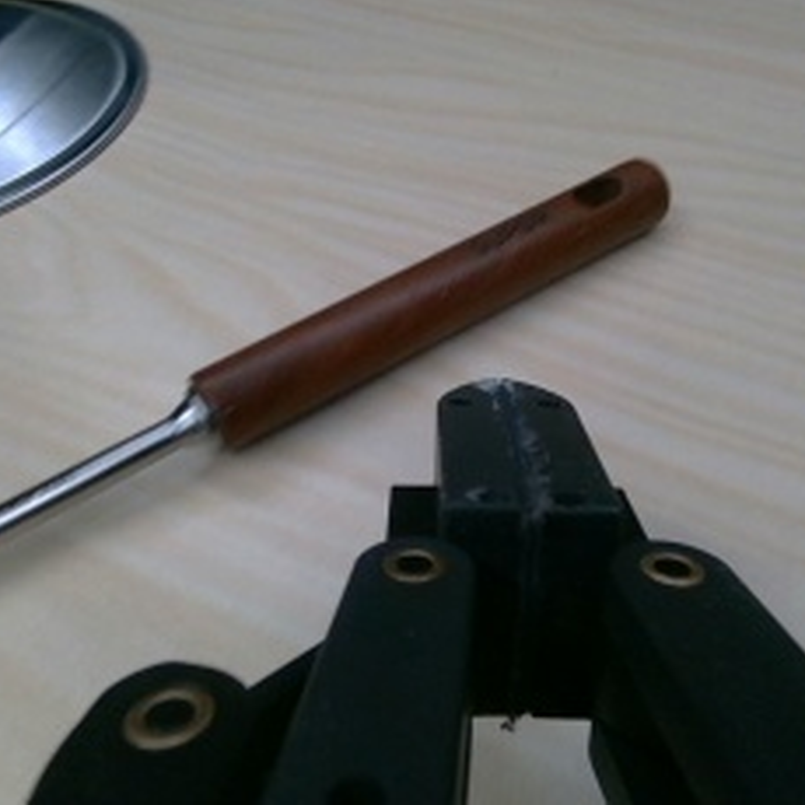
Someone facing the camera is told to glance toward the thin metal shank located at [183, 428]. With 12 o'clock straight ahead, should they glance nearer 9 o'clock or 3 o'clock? 3 o'clock
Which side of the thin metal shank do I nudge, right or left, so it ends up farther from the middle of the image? right
